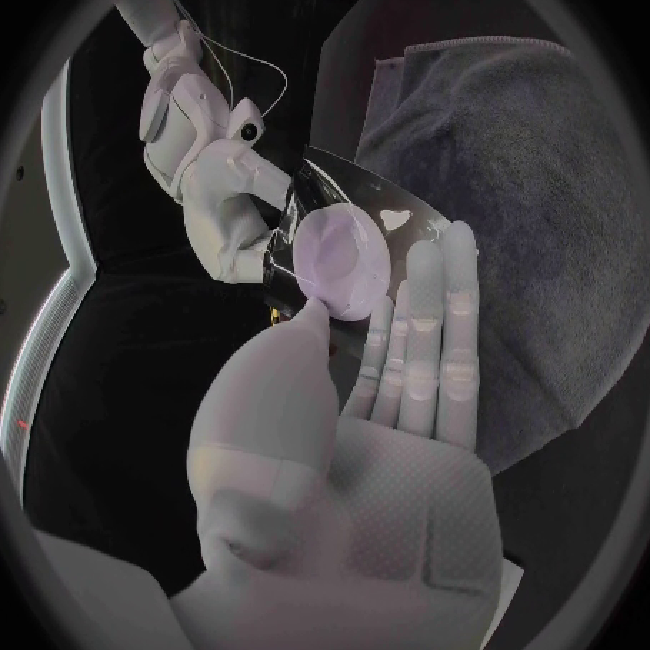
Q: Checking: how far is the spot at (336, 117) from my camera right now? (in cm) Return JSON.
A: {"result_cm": 30.1}
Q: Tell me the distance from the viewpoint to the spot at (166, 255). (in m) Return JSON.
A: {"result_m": 1.052}
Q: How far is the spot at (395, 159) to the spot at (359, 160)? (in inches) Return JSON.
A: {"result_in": 3.4}
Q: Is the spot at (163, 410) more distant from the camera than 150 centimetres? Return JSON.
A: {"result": false}
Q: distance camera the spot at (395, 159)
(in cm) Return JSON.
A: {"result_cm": 16.4}
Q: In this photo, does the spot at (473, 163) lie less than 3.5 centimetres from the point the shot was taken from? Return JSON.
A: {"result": false}
